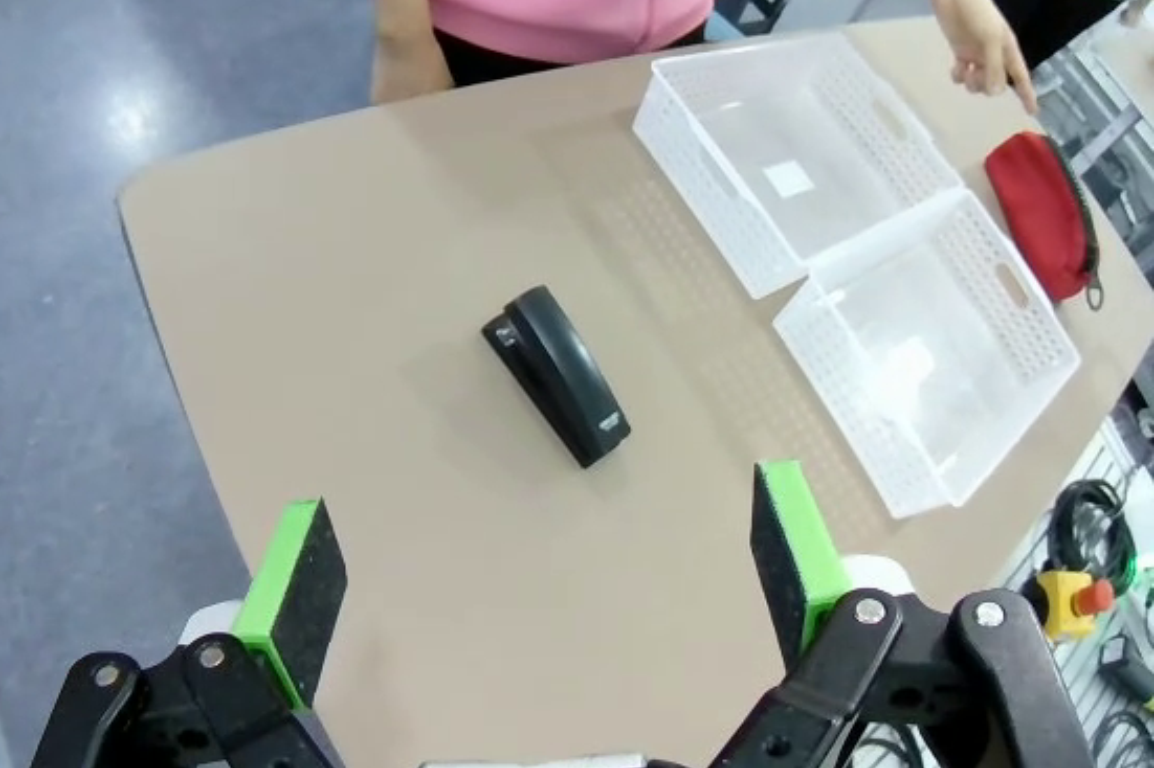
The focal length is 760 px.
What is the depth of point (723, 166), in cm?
56.5
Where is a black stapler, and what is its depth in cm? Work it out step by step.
Location: (537, 342)
Opposite edges: (510, 304), (611, 448)
Size in pixels = √((611 - 510)² + (448 - 304)²) = 176 px
Actual size ≈ 11.1 cm
Depth = focal length × actual size / size in pixels = 760 × 11.1 / 176 = 47.9 cm
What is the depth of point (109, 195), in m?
1.51
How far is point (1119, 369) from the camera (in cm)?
71.1
